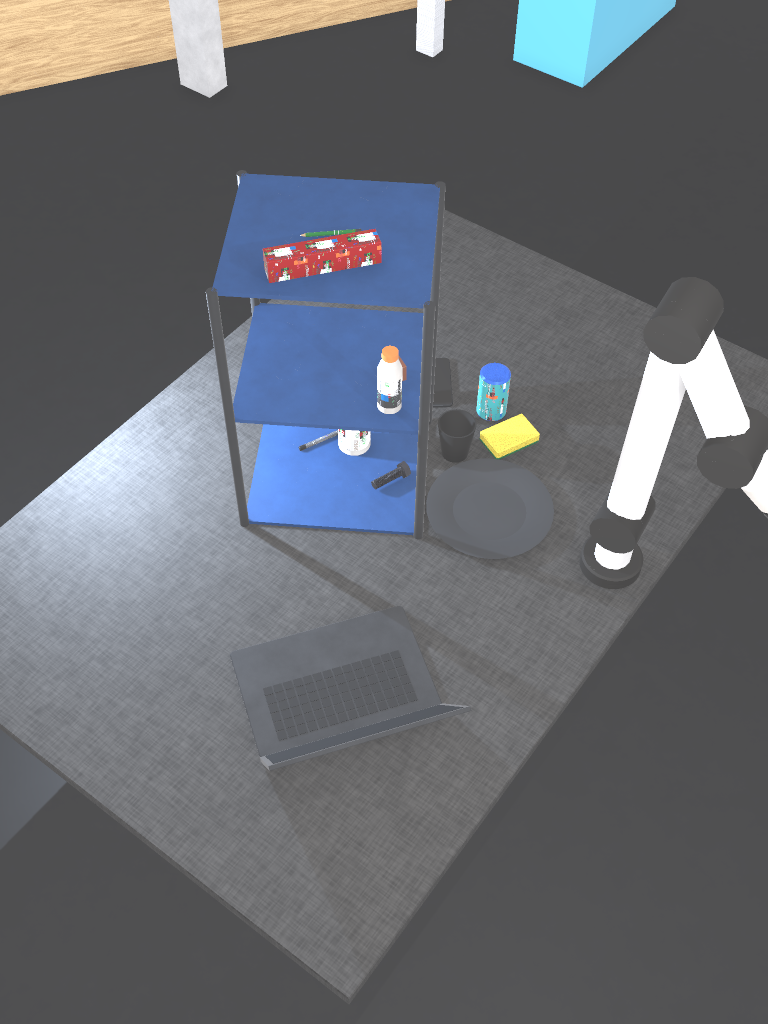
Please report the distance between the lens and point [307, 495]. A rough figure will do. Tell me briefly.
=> About 8 ft.
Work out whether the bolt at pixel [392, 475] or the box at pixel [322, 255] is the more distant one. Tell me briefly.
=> The bolt.
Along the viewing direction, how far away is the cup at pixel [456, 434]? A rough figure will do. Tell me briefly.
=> Maybe 8 ft.
